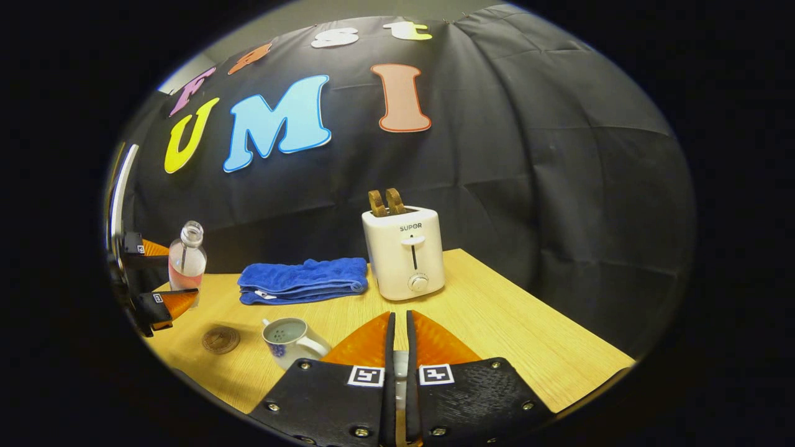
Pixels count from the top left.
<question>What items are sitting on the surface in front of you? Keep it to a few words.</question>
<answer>Toaster, blue towel, bottle, white cup, round brown disc</answer>
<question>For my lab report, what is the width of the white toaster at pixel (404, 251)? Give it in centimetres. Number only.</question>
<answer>12.4</answer>
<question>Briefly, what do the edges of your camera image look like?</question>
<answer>Black, with a rounded fisheye border</answer>
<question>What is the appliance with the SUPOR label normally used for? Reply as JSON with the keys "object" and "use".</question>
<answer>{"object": "toaster", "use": "toasting slices of bread"}</answer>
